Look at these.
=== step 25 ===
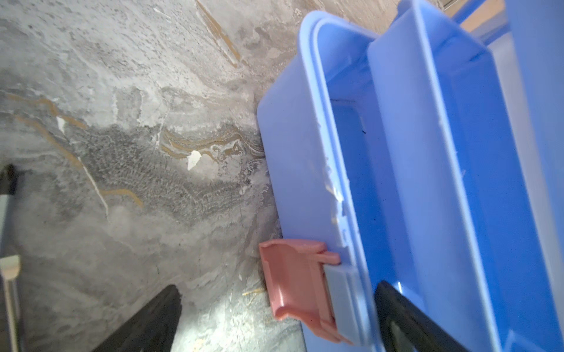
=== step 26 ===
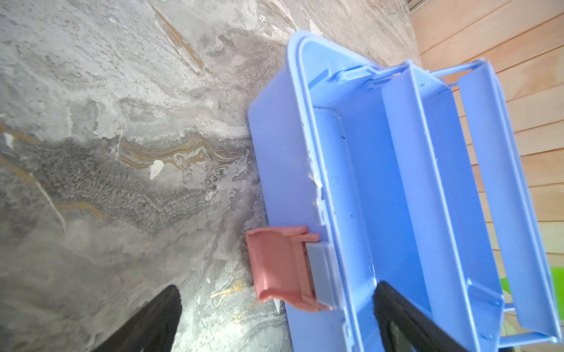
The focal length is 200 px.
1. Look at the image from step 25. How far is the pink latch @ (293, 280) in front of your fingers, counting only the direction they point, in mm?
20 mm
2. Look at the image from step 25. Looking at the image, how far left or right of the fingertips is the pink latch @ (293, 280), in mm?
right: 11 mm
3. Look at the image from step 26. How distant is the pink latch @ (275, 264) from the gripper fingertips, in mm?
43 mm
